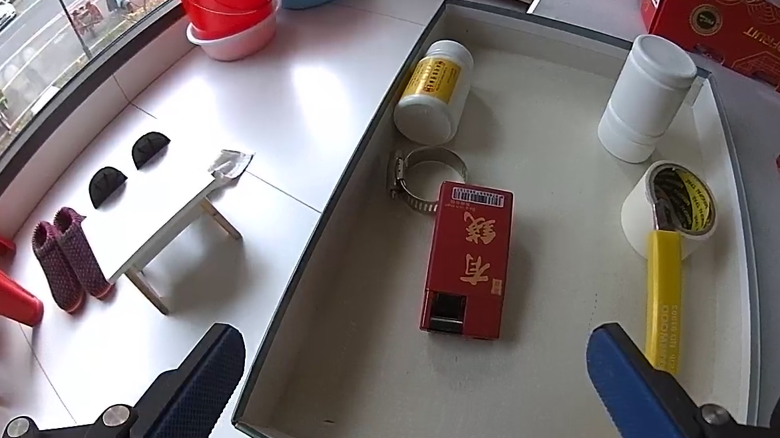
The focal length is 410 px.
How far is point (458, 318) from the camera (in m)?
0.162
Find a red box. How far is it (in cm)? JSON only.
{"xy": [471, 232], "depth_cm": 17.6}
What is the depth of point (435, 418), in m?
0.152
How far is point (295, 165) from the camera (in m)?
0.917
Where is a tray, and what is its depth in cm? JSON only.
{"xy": [500, 431], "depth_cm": 14.8}
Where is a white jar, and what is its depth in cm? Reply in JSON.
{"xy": [426, 115], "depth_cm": 20.7}
